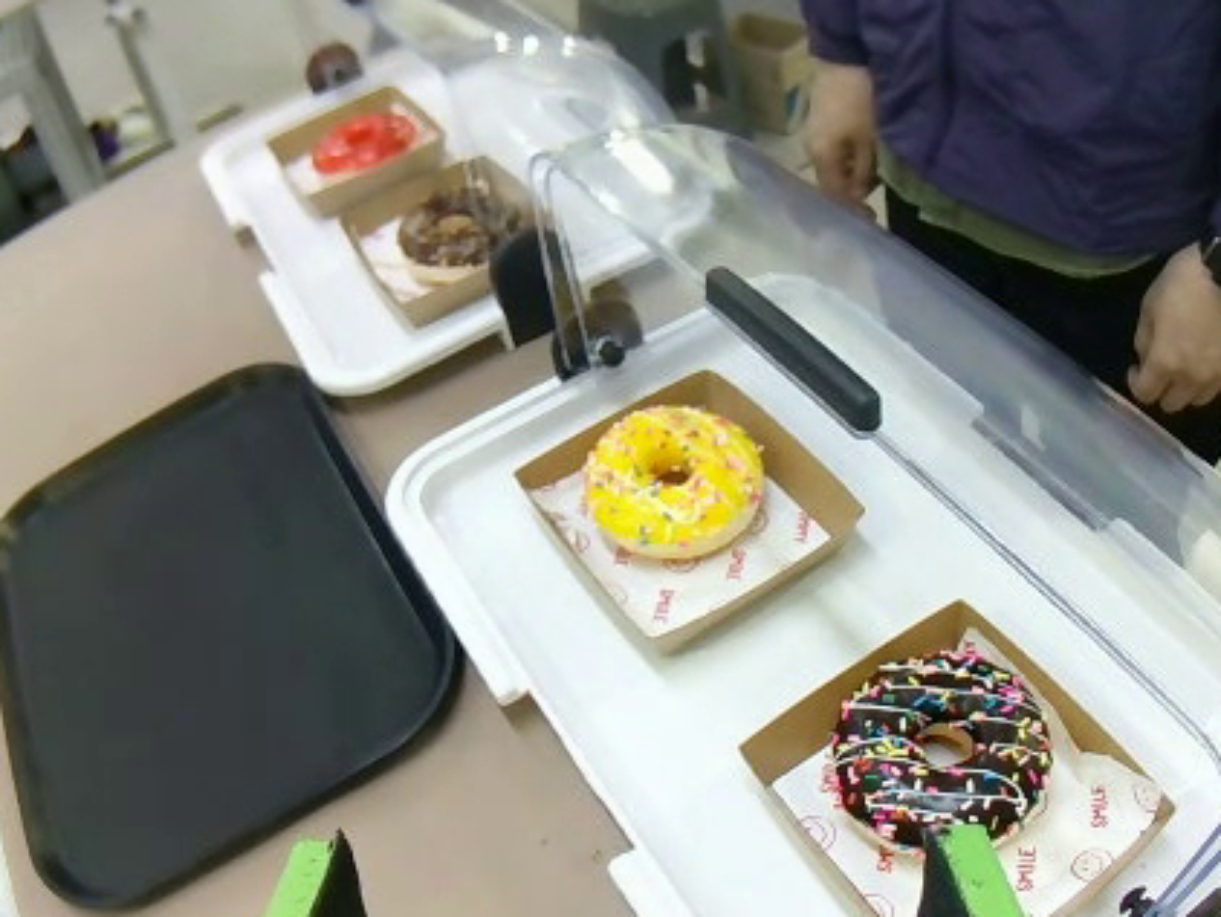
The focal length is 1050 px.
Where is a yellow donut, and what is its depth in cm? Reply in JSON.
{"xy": [678, 472], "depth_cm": 55.2}
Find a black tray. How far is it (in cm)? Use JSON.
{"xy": [221, 640], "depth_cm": 54.5}
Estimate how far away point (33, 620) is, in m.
0.571
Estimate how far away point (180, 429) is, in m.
0.666
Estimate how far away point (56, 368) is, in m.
0.737
